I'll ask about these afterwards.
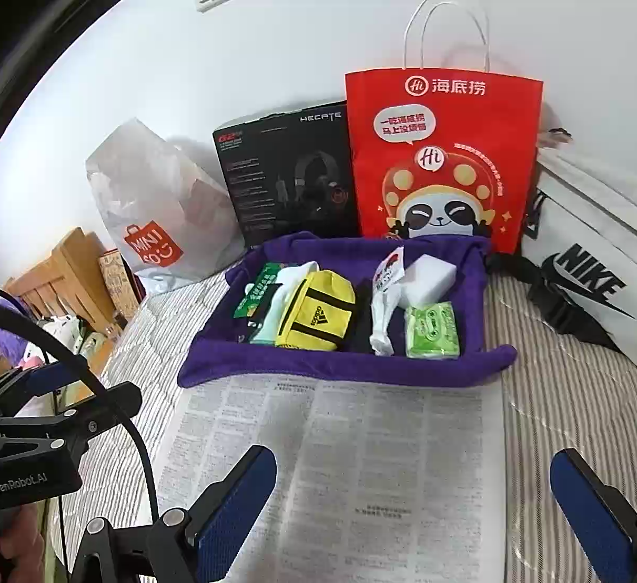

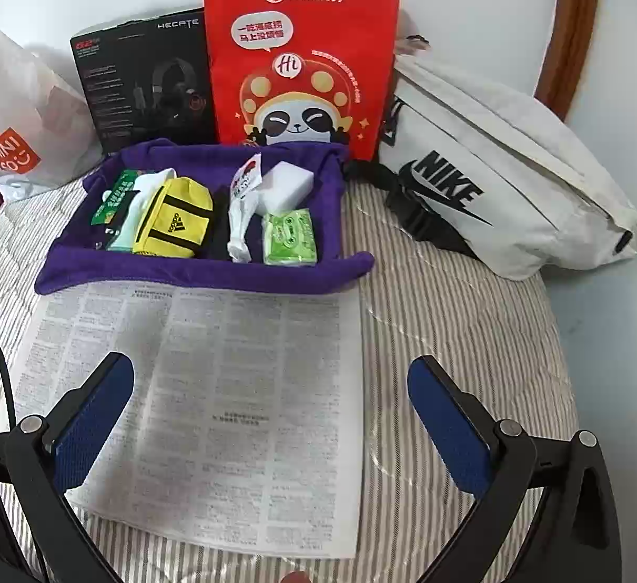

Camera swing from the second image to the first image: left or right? left
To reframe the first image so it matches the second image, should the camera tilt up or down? down
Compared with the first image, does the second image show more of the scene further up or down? down
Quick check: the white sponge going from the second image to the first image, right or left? right
